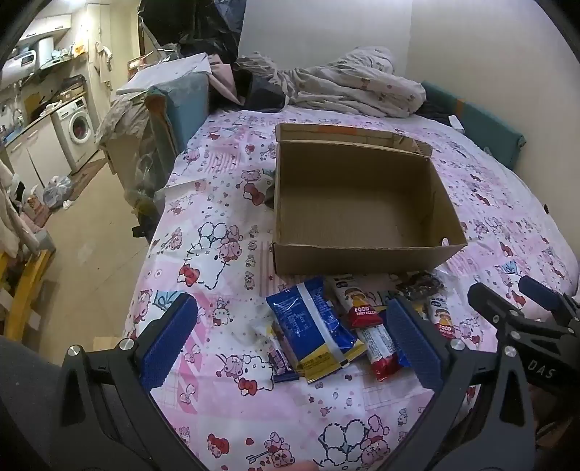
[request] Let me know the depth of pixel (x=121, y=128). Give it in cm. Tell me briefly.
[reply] The depth of pixel (x=121, y=128) is 56.9cm.
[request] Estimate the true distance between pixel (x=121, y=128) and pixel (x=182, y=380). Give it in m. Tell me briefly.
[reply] The estimated distance from pixel (x=182, y=380) to pixel (x=121, y=128) is 0.828m.
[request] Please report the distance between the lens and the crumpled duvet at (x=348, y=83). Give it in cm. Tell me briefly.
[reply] Relative to the camera, the crumpled duvet at (x=348, y=83) sits at a depth of 90.4cm.
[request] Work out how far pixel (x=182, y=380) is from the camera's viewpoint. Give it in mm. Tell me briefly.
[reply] The depth of pixel (x=182, y=380) is 197mm.
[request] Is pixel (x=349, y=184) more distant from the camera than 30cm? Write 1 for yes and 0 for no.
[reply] 1
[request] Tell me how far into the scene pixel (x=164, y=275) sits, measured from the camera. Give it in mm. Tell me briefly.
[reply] Pixel (x=164, y=275) appears at a camera distance of 308mm.
